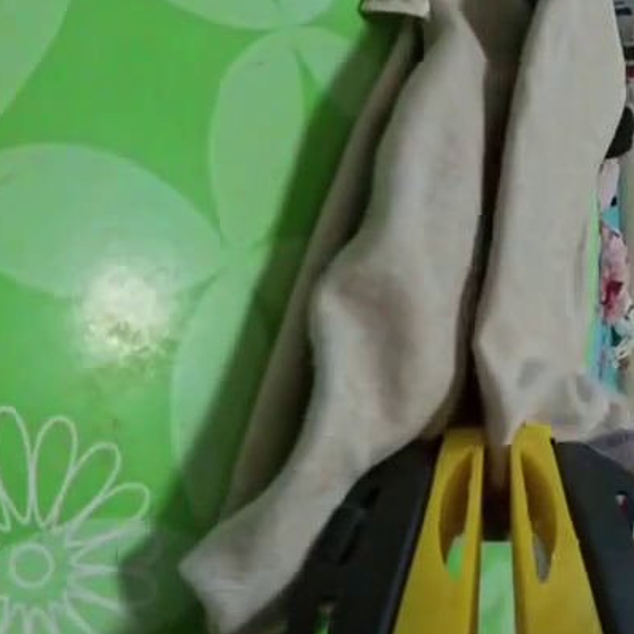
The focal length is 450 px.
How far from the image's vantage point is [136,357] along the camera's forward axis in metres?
0.133

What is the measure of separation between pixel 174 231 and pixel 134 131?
0.034 metres

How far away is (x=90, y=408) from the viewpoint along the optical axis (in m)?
0.122

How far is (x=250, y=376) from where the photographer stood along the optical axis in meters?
0.162

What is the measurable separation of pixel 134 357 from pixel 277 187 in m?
0.082

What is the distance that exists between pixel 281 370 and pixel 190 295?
0.043 m

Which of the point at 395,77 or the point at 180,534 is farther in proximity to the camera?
the point at 395,77

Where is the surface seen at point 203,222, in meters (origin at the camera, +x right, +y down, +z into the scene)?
(-0.038, -0.032, 0.152)

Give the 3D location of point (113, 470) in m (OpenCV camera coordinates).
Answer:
(-0.061, 0.040, 0.124)

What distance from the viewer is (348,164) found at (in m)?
0.186

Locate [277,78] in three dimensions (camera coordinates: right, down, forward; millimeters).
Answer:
(-21, -94, 175)

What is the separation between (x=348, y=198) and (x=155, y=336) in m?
0.093

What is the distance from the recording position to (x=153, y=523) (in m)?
0.129

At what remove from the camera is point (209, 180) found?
0.506ft

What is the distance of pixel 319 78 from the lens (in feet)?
0.626

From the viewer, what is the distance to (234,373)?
0.158 metres

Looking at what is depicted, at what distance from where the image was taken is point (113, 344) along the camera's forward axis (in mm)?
128

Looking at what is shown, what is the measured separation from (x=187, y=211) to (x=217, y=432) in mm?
72

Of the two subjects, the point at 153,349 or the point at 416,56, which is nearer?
the point at 153,349

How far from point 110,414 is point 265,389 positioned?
57mm
